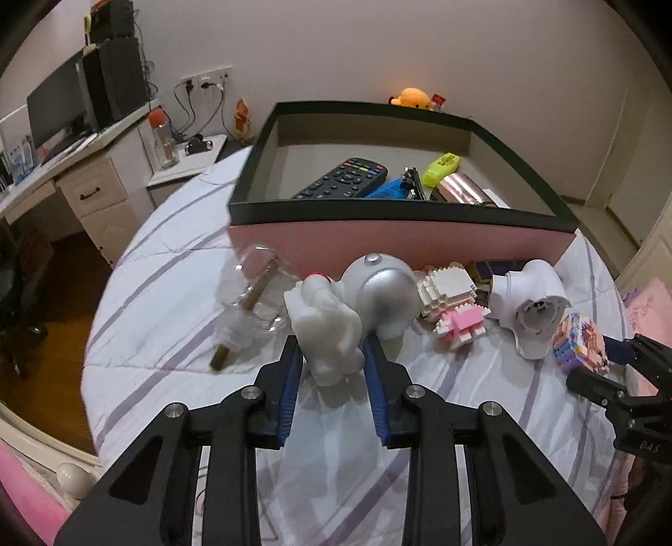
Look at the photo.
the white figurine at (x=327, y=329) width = 27 mm
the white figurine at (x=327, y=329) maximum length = 47 mm
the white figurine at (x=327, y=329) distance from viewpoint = 102 mm
